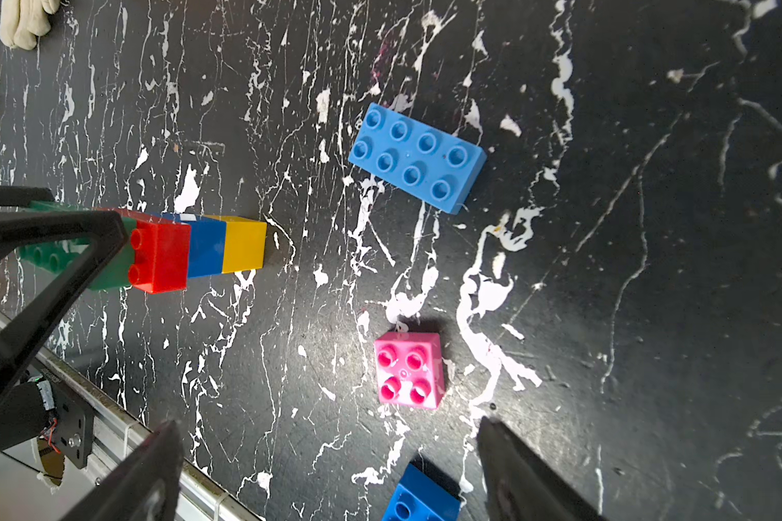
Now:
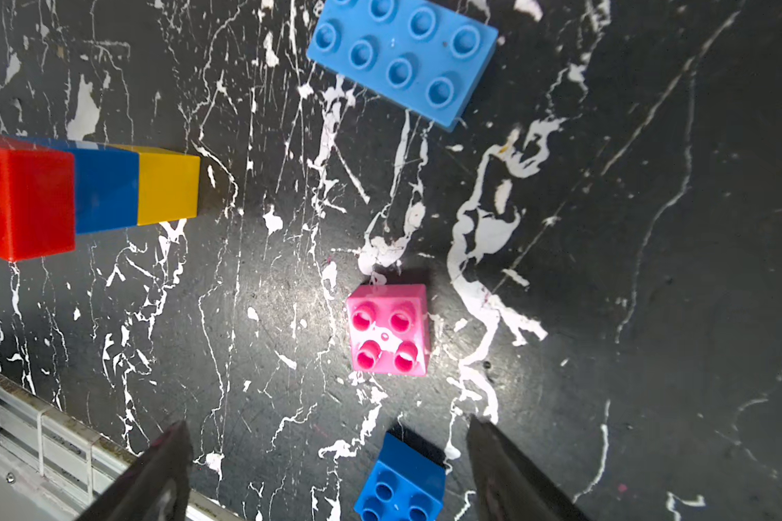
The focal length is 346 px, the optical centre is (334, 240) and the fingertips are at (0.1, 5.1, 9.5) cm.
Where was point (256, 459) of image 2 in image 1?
[299, 480]
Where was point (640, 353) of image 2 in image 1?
[622, 403]
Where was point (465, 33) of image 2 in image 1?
[457, 150]
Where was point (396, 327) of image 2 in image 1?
[411, 366]
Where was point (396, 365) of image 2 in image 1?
[411, 398]
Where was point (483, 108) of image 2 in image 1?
[480, 198]
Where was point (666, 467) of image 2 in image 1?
[658, 514]
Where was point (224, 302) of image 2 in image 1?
[280, 340]
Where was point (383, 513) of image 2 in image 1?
out of view
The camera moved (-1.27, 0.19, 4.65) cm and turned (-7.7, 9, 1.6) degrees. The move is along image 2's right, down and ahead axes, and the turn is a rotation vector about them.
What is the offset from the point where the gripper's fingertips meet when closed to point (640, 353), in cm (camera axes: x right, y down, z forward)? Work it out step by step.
Same point in image 1: (622, 403)
Lens distortion: small
With the camera's turn undone = (622, 403) rotated by (7.7, -9, -1.6) degrees = (533, 330)
Parallax in x = 533 - 640 = -107 px
Pixels from centre = 533 - 334 = 199 px
Depth = (focal length · move right - pixels from centre · move ahead) / parallax = (346 · (-1.27) - 199 · 4.65) / (-107) = (-439.42 - 925.35) / (-107) = -1364.77 / (-107) = 12.8 cm
Right of the camera ≈ 11.4 cm
Down from the camera ≈ 3.9 cm
Offset = (right, down, depth) - fingertips = (11.4, 3.9, 12.8) - (0.1, 5.1, 9.5) = (11.3, -1.2, 3.3) cm
Between the fingers? no
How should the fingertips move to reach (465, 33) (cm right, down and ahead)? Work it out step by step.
Same point in image 1: (457, 150)
Lens distortion: small
With the camera's turn undone = (457, 150) rotated by (7.7, -9, -1.6) degrees = (399, 100)
Parallax in y = 100 - 33 = 67 px
Pixels from centre = 100 - 240 = -140 px
Depth = (focal length · move down - pixels from centre · move ahead) / parallax = (346 · 0.19 - (-140) · 4.65) / 67 = (65.74 - (-651)) / 67 = 716.74 / 67 = 10.7 cm
Right of the camera ≈ 4.1 cm
Down from the camera ≈ -6.0 cm
Offset = (right, down, depth) - fingertips = (4.1, -6.0, 10.7) - (0.1, 5.1, 9.5) = (4.0, -11.1, 1.2) cm
Between the fingers? no
